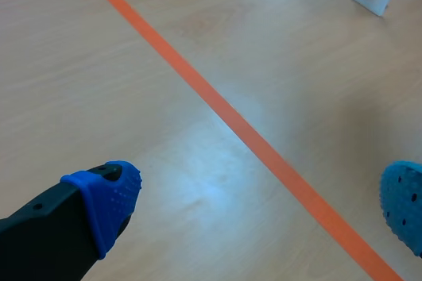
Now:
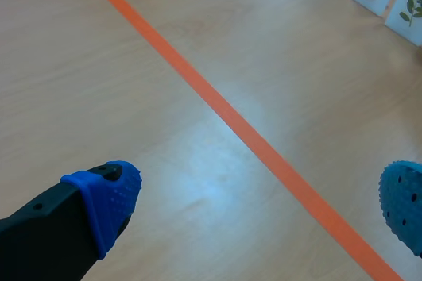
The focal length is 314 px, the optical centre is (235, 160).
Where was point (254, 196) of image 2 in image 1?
[254, 196]
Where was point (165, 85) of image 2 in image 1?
[165, 85]
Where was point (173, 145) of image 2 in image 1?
[173, 145]
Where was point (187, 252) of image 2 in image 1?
[188, 252]
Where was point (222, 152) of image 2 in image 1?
[222, 152]
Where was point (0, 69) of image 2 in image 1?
[1, 70]
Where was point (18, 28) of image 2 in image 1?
[19, 28]
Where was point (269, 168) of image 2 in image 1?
[269, 168]
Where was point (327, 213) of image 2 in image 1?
[327, 213]
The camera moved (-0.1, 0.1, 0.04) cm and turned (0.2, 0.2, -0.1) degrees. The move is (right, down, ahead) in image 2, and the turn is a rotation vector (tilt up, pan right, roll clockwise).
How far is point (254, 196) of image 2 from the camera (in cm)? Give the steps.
Same point in image 1: (254, 196)
Lens distortion: small
Corrected for the turn = (254, 196) rotated by (-0.2, -0.2, 0.1) degrees = (253, 197)
Disparity in x = 253 − 254 = -1 px, too small to triangulate
Depth by eye ≈ 28.2 cm
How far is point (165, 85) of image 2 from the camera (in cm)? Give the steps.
Same point in image 1: (165, 85)
Lens distortion: small
Corrected for the turn = (165, 85) rotated by (-0.2, -0.2, 0.1) degrees = (164, 86)
Disparity in x = 164 − 165 = -1 px, too small to triangulate
Depth by eye ≈ 34.6 cm
